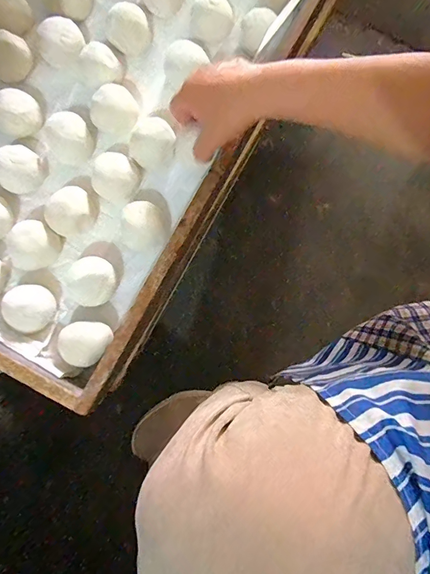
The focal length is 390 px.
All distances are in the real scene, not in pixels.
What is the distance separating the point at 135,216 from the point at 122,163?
6.8 centimetres

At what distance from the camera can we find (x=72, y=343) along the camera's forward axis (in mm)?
415

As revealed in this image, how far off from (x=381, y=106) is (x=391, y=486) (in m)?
0.277

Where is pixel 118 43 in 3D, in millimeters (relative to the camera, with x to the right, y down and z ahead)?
(-122, -307, 483)

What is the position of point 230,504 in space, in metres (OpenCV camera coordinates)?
(0.007, 0.099, 0.180)

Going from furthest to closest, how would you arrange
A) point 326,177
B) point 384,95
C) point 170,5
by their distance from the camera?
point 326,177, point 170,5, point 384,95

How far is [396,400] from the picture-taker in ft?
0.815

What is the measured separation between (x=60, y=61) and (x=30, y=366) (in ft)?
1.219

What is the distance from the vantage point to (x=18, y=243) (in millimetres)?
414

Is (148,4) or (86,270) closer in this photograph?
(86,270)

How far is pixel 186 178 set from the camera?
1.536ft

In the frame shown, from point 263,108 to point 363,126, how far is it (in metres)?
0.090

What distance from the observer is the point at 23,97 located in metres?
0.454

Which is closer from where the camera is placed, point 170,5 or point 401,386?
point 401,386

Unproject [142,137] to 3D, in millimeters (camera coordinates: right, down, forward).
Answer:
(-84, -172, 442)

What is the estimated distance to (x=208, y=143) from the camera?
0.405 metres

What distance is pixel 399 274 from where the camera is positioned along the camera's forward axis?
718 mm

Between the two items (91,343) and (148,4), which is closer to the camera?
(91,343)

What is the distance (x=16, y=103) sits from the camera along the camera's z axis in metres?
0.447

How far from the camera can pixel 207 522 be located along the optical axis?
181 millimetres

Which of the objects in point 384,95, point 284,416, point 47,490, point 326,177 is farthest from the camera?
point 326,177

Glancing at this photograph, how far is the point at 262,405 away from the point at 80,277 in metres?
0.250

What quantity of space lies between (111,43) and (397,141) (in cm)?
37.6
